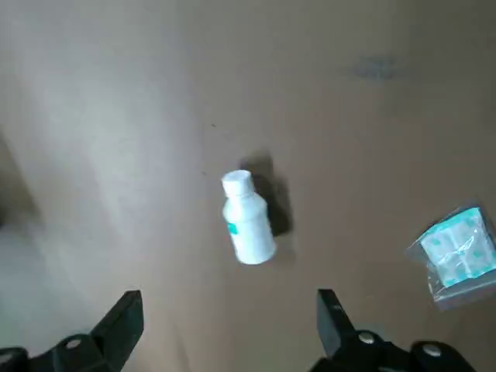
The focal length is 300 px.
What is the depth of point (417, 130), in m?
0.30
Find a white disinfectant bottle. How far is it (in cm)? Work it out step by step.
Position in the image: (245, 208)
Edge pixels: (232, 171), (261, 262)
Apparent size = sqrt((261 - 232)^2 + (262 - 171)^2) = 96 px
Actual size ≈ 10.7 cm
Distance from the camera = focal length * actual size / apparent size = 300 * 10.7 / 96 = 33.4 cm
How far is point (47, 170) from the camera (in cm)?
37.2
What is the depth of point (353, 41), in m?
0.27
